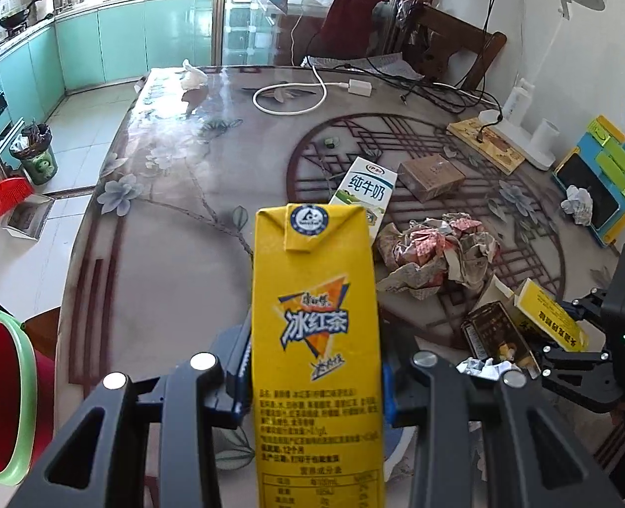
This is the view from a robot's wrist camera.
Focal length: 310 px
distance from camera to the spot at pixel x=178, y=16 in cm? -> 163.9cm
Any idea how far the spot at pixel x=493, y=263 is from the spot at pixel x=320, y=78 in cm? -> 46.4cm
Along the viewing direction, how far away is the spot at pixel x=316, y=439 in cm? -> 7.4cm
